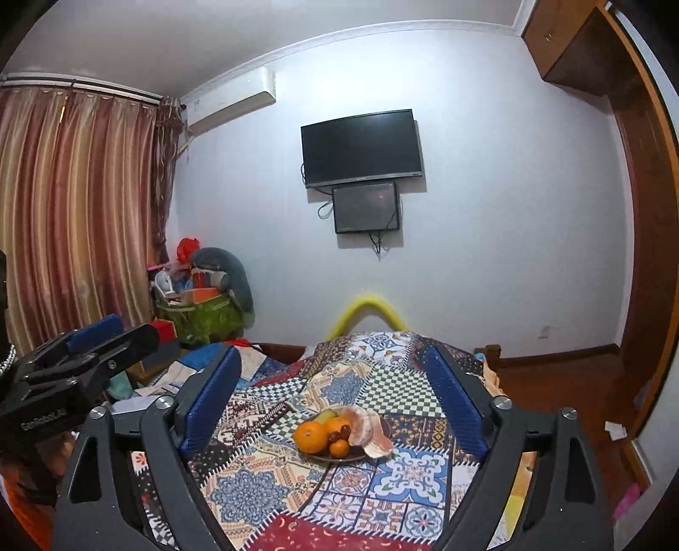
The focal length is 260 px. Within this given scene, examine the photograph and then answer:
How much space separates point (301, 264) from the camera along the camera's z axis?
1762 millimetres

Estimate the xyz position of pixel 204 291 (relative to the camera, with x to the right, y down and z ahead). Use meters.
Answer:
(-0.872, 0.072, 1.658)

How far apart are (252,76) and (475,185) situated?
5.700 ft

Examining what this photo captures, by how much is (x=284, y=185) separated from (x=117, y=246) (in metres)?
1.321

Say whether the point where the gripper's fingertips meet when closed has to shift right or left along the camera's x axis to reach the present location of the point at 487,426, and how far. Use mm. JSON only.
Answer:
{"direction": "right", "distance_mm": 52}

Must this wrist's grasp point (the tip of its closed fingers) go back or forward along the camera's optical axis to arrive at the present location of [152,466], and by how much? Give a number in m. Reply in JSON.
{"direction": "back", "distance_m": 0.081}

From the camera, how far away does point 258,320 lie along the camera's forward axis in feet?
6.446

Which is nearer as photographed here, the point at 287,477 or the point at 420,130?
the point at 287,477

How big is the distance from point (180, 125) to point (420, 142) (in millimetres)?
2074

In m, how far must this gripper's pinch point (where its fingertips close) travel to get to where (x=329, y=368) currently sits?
0.649

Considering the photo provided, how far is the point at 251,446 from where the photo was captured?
1.412 ft

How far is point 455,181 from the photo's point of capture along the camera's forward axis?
1.357 m

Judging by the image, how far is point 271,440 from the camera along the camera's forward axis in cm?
46.3

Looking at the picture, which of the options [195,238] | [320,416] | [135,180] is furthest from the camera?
[195,238]

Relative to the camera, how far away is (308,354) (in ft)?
3.338

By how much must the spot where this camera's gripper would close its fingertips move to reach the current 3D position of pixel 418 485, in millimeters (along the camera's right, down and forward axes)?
(138, 291, 179)

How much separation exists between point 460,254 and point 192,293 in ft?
5.631

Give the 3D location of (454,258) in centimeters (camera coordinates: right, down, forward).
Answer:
(74.0, -13.6, 145.5)

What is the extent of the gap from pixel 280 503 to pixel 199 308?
1.512m

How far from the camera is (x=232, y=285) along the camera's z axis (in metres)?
1.815

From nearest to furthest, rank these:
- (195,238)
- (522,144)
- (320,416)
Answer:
1. (320,416)
2. (522,144)
3. (195,238)

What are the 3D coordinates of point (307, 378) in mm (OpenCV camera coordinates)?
(-71, 295, 760)

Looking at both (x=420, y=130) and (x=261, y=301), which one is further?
(x=261, y=301)

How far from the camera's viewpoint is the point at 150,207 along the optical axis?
1.746m

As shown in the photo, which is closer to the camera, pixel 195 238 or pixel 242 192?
pixel 242 192

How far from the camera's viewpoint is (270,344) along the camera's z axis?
1.233m

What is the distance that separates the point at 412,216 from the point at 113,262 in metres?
2.075
